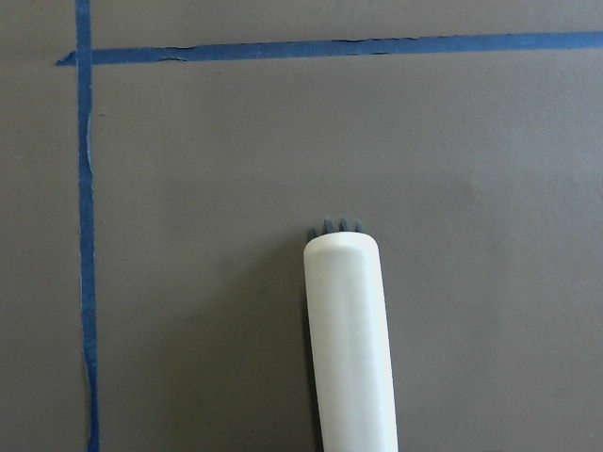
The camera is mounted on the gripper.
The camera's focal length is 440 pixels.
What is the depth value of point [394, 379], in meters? It's 0.281 m away.
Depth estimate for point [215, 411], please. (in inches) I'd estimate 11.3 in.
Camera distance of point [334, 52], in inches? 10.9 in, roughly.
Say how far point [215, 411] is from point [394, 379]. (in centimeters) 11.9 cm
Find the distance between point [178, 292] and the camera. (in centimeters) Approximately 28.6 cm.
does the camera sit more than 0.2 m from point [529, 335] Yes.
